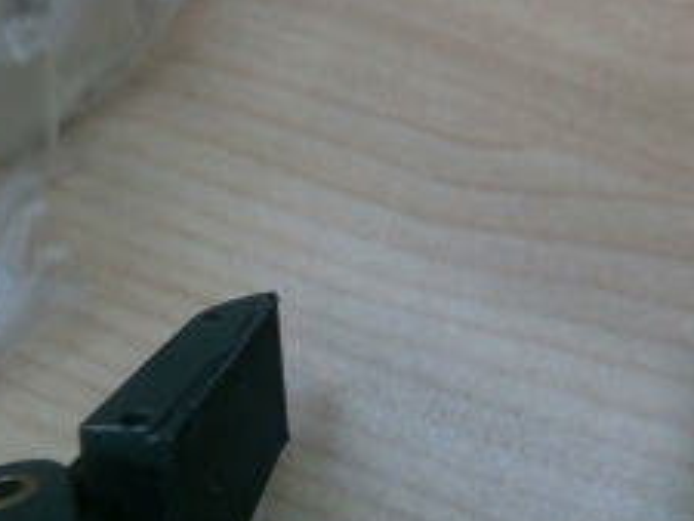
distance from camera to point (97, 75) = 145 millimeters
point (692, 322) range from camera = 108 millimeters
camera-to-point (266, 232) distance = 132 millimeters
